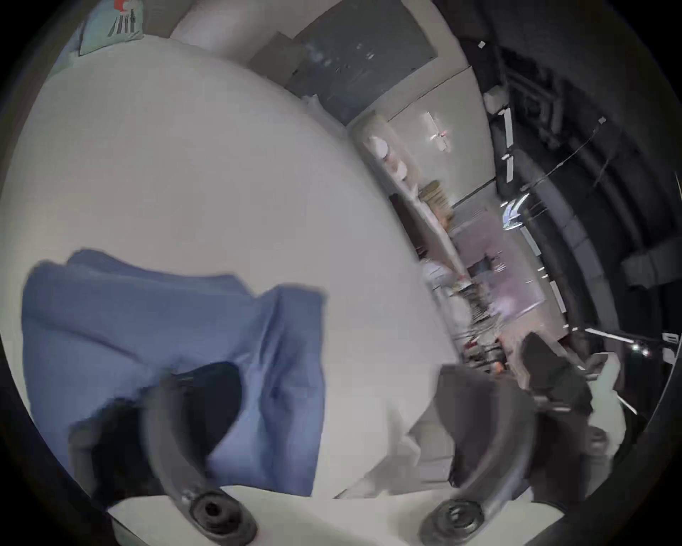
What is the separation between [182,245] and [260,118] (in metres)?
0.431

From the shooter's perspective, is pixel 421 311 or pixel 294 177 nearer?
pixel 294 177

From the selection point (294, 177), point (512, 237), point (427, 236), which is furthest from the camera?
point (512, 237)

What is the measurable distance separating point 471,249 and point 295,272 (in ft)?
23.909

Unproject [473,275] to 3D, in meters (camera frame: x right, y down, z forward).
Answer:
(4.325, 0.099, 5.717)

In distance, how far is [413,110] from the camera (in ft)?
7.841

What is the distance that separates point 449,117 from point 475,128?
79.9 centimetres

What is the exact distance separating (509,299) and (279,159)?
23.383ft

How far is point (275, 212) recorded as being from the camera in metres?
0.258

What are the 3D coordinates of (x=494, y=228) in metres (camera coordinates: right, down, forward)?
(4.900, -1.419, 5.188)

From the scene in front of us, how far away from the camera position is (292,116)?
1.859 ft

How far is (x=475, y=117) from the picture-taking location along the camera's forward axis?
2.504 m

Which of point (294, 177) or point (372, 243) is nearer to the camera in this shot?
point (294, 177)

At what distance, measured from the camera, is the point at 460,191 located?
4438 mm

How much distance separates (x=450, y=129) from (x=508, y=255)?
4.356m

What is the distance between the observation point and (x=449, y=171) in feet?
12.308

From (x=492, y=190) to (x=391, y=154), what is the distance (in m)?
4.321

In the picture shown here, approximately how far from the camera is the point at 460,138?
9.699 ft

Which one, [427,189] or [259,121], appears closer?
[259,121]

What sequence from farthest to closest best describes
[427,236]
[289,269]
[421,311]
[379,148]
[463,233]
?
[463,233] → [379,148] → [427,236] → [421,311] → [289,269]

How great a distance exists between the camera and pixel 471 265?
19.156 ft

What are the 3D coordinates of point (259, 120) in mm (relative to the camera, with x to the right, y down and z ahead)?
(-193, -359, 362)

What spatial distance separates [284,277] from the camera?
0.219 meters
